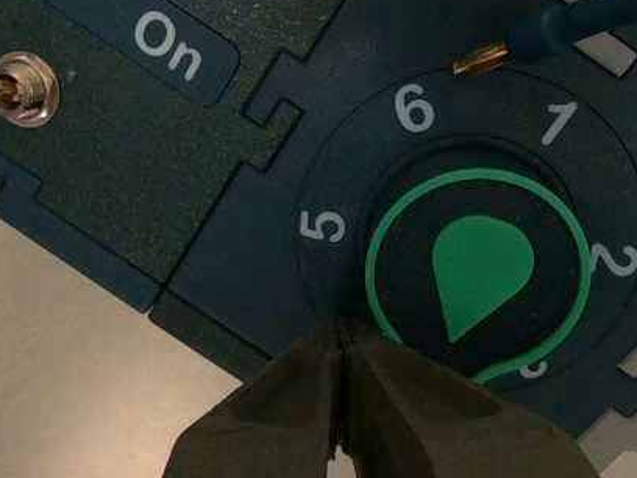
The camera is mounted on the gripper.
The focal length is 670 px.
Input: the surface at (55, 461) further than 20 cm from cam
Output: yes
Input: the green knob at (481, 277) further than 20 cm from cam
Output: no
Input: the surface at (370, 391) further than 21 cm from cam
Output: no
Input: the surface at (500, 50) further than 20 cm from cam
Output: no
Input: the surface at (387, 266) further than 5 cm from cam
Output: yes
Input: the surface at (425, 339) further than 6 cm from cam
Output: yes
